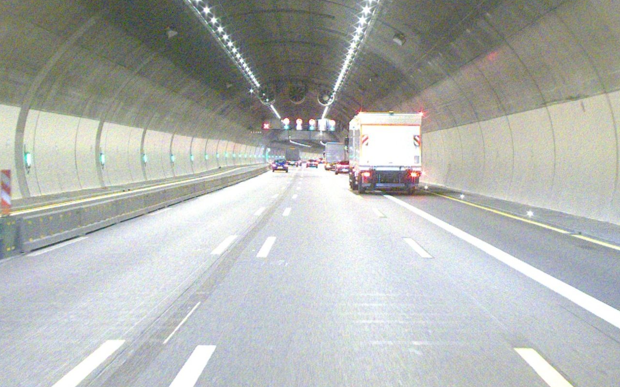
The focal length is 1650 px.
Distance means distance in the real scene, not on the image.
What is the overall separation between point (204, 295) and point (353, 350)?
15.8 feet

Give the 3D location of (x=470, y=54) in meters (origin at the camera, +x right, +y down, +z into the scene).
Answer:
(5.92, -5.13, 61.12)

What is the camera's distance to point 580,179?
45674 mm

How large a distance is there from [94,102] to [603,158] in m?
29.1

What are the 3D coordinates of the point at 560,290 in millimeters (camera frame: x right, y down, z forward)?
(2945, 1135, 19393)

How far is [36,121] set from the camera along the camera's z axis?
55.4 meters

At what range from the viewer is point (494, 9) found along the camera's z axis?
4767 centimetres

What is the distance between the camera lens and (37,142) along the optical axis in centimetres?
5582

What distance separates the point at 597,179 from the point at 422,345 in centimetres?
3017

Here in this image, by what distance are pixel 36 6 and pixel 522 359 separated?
33.8 m

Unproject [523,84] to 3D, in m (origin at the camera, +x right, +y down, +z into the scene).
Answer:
(6.87, -3.50, 53.18)

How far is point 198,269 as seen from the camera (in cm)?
2223

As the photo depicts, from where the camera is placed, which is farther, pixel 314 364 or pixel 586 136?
pixel 586 136

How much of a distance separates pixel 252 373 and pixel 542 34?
33.1 m

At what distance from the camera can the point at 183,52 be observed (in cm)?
7842

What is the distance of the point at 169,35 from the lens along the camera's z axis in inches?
2730

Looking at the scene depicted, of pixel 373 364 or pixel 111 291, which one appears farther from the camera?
pixel 111 291

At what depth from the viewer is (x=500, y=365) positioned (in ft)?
40.8

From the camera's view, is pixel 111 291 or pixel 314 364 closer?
pixel 314 364

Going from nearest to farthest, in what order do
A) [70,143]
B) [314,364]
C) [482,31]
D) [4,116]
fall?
[314,364]
[4,116]
[482,31]
[70,143]

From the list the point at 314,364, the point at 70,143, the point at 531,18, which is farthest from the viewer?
the point at 70,143

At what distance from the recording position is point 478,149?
7746cm

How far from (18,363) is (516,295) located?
7782mm
